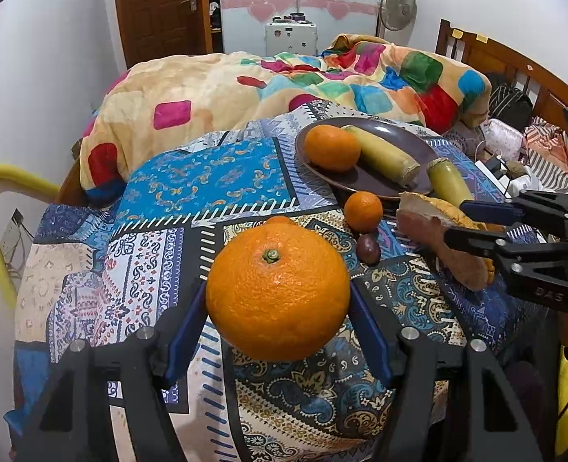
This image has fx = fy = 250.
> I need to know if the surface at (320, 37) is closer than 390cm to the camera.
yes
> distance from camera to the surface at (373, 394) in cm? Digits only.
13.1
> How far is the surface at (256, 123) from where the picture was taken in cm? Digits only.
44.9
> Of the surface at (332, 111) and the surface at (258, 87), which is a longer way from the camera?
surface at (258, 87)
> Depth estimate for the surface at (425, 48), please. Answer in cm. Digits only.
126.4
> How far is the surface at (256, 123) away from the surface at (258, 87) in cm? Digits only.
18.6
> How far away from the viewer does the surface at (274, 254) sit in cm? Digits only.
9.8
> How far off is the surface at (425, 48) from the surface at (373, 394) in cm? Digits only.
209.1
